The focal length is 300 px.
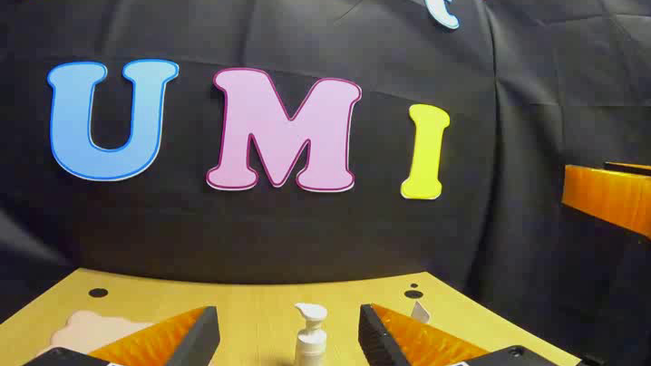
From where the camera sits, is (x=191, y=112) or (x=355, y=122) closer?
(x=191, y=112)

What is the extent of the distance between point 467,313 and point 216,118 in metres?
0.828

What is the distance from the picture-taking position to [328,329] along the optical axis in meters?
0.579

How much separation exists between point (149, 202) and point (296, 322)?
47.1 cm

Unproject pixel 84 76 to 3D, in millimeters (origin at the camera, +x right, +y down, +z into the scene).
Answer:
(-555, -285, 468)

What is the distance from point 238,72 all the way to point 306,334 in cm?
61.3

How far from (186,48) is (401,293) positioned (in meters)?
0.908

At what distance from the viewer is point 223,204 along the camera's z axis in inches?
25.92

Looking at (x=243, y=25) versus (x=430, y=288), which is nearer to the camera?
(x=243, y=25)

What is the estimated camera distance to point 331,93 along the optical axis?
2.231ft

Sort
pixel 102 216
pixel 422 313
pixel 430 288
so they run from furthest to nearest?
pixel 430 288, pixel 102 216, pixel 422 313

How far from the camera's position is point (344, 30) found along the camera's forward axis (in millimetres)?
678

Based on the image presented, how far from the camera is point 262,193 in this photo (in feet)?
2.227

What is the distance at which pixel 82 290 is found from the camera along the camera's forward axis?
0.535 metres

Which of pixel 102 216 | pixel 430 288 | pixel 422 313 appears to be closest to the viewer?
pixel 422 313

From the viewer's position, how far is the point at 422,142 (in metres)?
0.795

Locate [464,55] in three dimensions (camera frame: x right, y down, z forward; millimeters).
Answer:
(480, -477, 819)

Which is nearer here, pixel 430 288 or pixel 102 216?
pixel 102 216

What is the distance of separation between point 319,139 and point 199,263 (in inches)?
18.69

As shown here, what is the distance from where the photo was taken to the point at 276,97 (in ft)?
2.114

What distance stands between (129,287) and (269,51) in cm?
80.0

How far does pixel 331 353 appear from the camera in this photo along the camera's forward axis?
0.488 meters

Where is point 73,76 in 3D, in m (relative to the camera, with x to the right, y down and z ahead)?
(-0.586, -0.288, 0.454)
